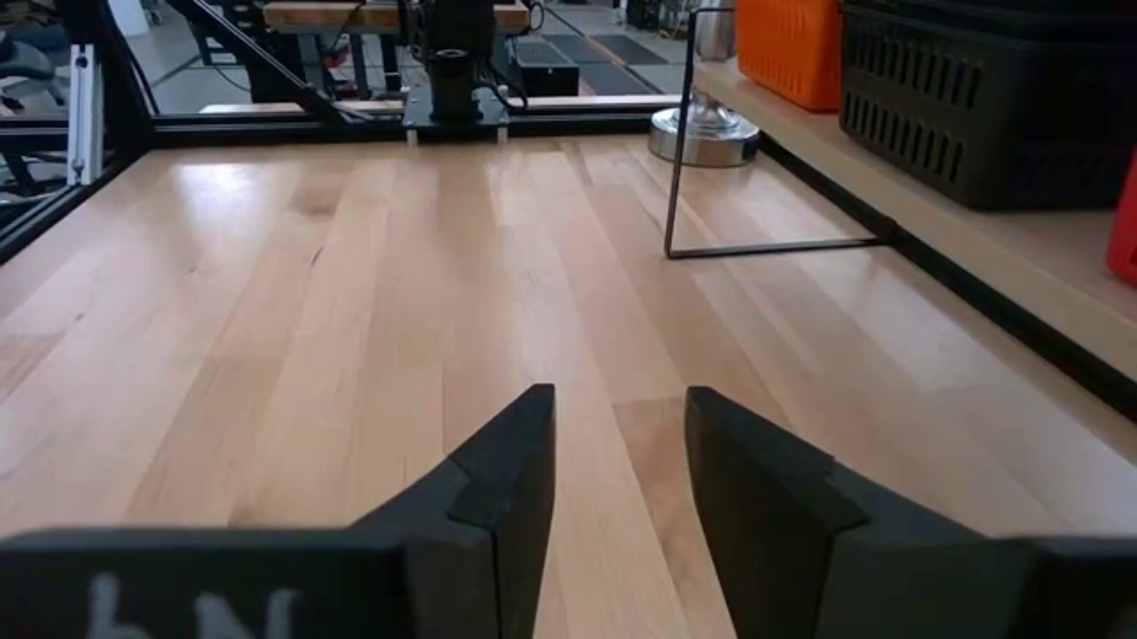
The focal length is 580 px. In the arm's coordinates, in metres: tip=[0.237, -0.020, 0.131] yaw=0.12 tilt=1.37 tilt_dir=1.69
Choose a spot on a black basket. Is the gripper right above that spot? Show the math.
Black basket: pixel (997, 114)
Going straight down, the gripper lands: below the picture
Gap right in the picture ~ 0.123 m
Gap up in the picture ~ 0.104 m
Picture right, in the arm's axes = (cos(yaw), sin(yaw)) = (cos(0.12), sin(0.12)) = (0.993, 0.120)
Picture up, in the arm's axes = (-sin(yaw), cos(yaw)) = (-0.120, 0.993)
Move = gap right * picture right + gap up * picture up = 0.123 * (0.993, 0.120) + 0.104 * (-0.120, 0.993) = (0.110, 0.118) m
Target = tip + move = (0.237, -0.020) + (0.110, 0.118) = (0.347, 0.098) m
Distance to move = sqrt(0.110**2 + 0.118**2) = 0.161 m
Lined up (within 0.02 m)? 0.161 >= 0.02, so no
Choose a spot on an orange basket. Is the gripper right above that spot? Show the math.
Orange basket: pixel (787, 27)
Going straight down, the gripper lands: below the picture
Gap right in the picture ~ 0.108 m
Gap up in the picture ~ 0.266 m
Picture right, in the arm's axes = (cos(yaw), sin(yaw)) = (cos(0.12), sin(0.12)) = (0.993, 0.120)
Picture up, in the arm's axes = (-sin(yaw), cos(yaw)) = (-0.120, 0.993)
Move = gap right * picture right + gap up * picture up = 0.108 * (0.993, 0.120) + 0.266 * (-0.120, 0.993) = (0.075, 0.277) m
Target = tip + move = (0.237, -0.020) + (0.075, 0.277) = (0.312, 0.257) m
Distance to move = sqrt(0.075**2 + 0.277**2) = 0.287 m
Lined up (within 0.02 m)? 0.287 >= 0.02, so no
